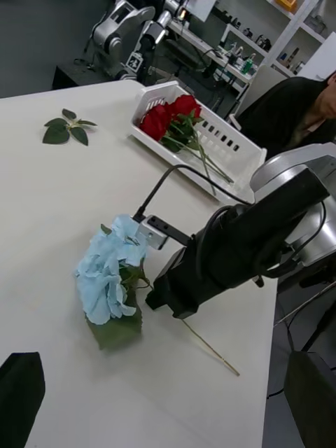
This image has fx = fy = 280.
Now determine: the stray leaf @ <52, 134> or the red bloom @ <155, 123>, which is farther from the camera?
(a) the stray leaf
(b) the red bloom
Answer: b
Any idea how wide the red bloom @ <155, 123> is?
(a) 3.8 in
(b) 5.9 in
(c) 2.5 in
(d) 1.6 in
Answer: c
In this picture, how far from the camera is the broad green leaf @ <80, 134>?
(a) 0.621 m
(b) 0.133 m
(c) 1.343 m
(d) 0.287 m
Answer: a
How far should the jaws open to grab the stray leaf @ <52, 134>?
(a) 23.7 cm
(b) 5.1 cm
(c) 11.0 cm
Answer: b
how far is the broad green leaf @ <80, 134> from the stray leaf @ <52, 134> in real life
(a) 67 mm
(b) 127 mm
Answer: a
